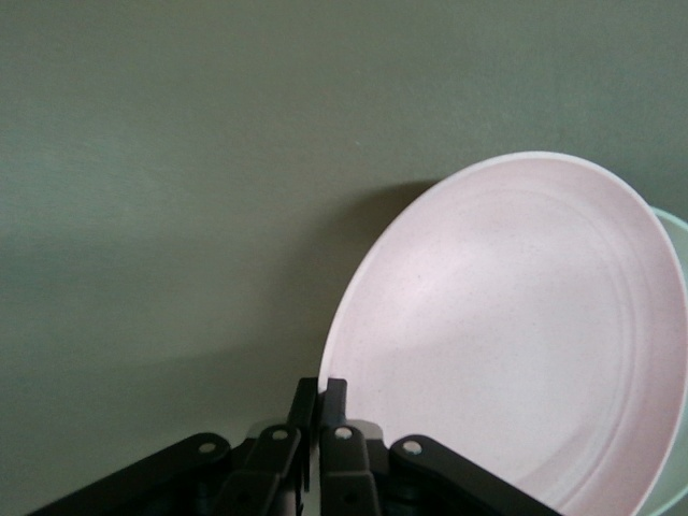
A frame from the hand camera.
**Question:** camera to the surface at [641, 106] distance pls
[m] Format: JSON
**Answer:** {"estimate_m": 0.223}

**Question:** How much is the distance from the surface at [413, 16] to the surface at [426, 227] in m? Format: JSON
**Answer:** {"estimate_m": 0.112}

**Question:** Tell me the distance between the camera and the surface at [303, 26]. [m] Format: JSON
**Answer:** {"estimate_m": 0.202}

